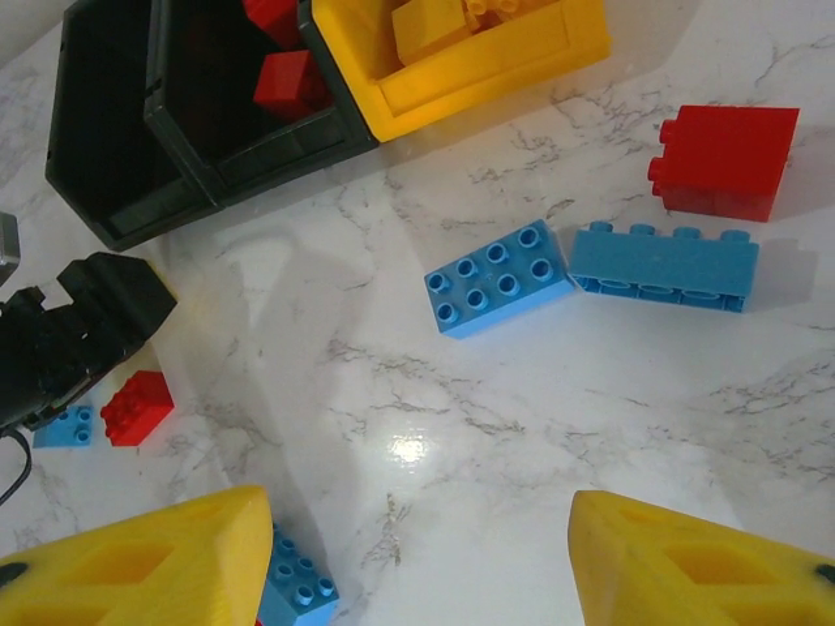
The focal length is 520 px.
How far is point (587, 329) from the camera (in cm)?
22.9
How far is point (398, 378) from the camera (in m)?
0.273
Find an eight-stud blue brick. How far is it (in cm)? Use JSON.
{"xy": [500, 275], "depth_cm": 23.3}
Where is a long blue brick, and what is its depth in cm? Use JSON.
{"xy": [664, 265], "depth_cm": 18.8}
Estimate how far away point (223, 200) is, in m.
0.323
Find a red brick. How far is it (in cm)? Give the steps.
Location: (724, 159)
Edges: (713, 216), (728, 106)
Size in pixels = sqrt((728 - 713)**2 + (216 - 106)**2) = 111 px
Physical size ~ 4.2 cm
Distance from the camera = focal length * physical size / size in pixels = 520 * 4.2 / 111 = 19.7 cm
